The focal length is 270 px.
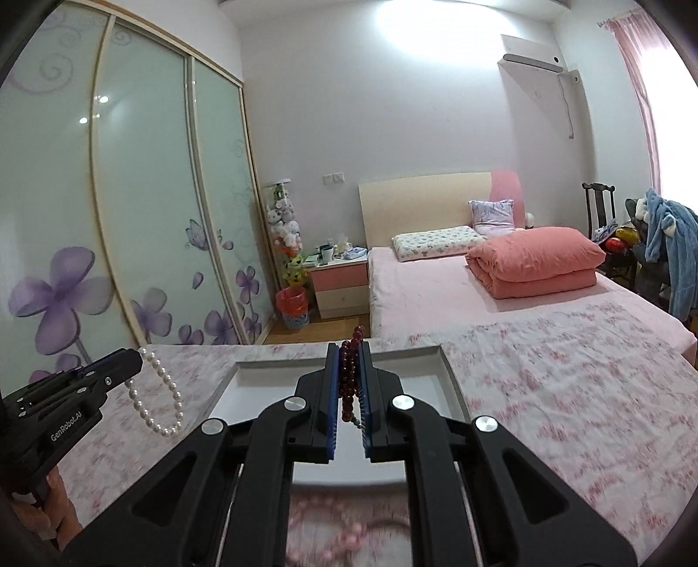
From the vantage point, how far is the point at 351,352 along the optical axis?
11.6 cm

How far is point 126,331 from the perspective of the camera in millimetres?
765

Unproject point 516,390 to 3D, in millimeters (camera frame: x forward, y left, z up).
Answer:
(281, -219, -140)

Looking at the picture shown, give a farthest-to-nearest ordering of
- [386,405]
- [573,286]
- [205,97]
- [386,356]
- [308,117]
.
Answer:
[308,117] → [205,97] → [573,286] → [386,356] → [386,405]

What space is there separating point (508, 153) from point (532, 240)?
140.2 centimetres

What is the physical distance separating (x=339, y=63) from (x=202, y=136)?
1.382 meters

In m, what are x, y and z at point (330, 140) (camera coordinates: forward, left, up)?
(2.063, 0.160, 1.216)

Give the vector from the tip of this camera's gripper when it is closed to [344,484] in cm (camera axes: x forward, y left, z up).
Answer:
(5.7, 0.5, -13.9)

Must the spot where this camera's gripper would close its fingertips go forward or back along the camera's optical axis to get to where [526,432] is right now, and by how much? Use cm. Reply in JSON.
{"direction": "forward", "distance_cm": 8.7}

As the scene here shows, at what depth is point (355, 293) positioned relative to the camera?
2108 mm

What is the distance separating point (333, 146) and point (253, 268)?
4.005 ft

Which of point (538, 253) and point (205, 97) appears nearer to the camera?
point (538, 253)

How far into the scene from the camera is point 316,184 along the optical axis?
219.9cm

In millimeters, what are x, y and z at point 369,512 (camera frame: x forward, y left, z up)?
(179, -19, -211)

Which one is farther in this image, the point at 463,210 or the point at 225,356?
the point at 463,210

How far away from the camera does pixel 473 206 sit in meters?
2.019

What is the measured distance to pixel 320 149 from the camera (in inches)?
82.42

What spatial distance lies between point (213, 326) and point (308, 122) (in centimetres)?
180.0

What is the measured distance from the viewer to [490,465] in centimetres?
4.7

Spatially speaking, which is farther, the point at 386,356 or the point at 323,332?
the point at 323,332

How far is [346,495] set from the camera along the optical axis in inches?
7.74

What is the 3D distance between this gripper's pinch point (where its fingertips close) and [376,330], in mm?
1008

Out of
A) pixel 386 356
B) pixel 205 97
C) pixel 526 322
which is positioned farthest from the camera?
pixel 205 97

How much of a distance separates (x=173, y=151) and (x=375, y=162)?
157.0cm

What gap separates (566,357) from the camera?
0.300 metres

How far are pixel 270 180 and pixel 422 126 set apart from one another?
4.633 feet

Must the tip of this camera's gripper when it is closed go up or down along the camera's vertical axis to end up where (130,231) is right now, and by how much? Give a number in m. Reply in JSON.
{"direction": "up", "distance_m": 0.259}
